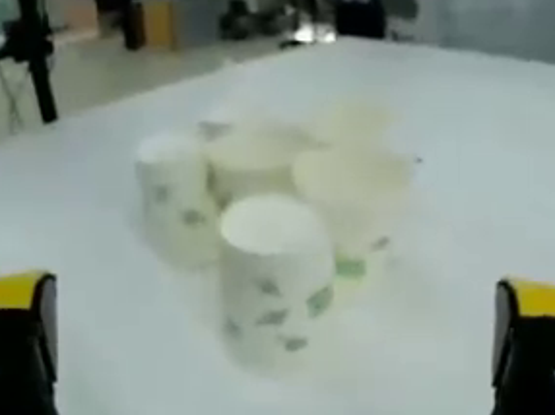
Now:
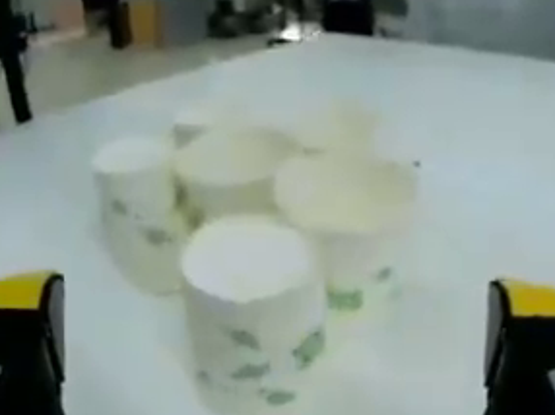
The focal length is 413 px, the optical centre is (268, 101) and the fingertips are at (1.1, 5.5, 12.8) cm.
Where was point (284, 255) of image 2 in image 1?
[302, 225]
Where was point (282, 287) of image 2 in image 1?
[300, 249]
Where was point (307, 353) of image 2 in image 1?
[319, 303]
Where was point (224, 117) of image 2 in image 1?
[246, 116]
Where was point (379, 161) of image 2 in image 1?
[386, 157]
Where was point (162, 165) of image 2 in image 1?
[195, 156]
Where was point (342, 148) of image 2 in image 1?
[353, 144]
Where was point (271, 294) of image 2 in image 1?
[292, 251]
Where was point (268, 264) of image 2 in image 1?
[289, 230]
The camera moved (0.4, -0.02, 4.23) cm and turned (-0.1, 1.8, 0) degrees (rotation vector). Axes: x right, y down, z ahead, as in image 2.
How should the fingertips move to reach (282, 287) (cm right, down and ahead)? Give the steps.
Same point in image 1: (300, 249)
Lens distortion: too large to triangulate
Estimated depth ≈ 13.3 cm
Right of the camera ≈ 0.5 cm
Down from the camera ≈ 6.5 cm
Offset = (right, down, depth) - fingertips = (0.5, 6.5, 13.3) - (1.1, 5.5, 12.8) = (-0.6, 1.0, 0.5) cm
Between the fingers? maybe
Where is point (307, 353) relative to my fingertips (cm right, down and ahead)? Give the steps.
Same point in image 1: (319, 303)
Lens distortion: too large to triangulate
Estimated depth ≈ 14.1 cm
Right of the camera ≈ 1.5 cm
Down from the camera ≈ 10.0 cm
Offset = (right, down, depth) - fingertips = (1.5, 10.0, 14.1) - (1.1, 5.5, 12.8) = (0.4, 4.5, 1.3) cm
Between the fingers? no
